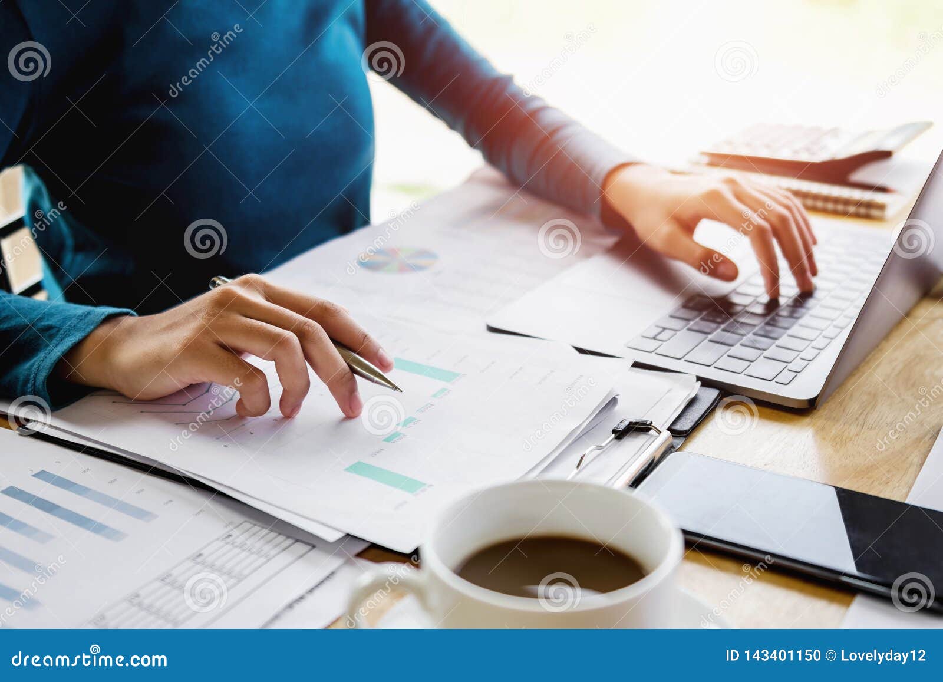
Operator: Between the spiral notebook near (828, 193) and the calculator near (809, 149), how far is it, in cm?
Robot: about 7.9 cm
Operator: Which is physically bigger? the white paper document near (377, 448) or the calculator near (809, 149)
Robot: the white paper document
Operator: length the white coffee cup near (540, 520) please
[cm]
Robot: about 12.4 cm
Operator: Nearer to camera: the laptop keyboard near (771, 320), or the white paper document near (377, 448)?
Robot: the white paper document
